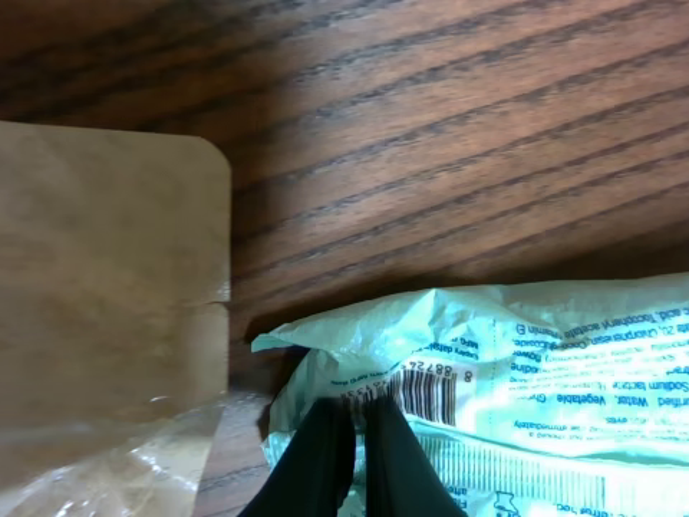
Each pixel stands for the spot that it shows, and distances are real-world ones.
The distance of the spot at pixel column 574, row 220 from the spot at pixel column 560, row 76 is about 30 millimetres.
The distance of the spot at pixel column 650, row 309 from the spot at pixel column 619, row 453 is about 32 millimetres.
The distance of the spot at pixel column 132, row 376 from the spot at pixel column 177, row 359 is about 8 millimetres.
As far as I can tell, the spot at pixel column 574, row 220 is 100 millimetres from the camera.
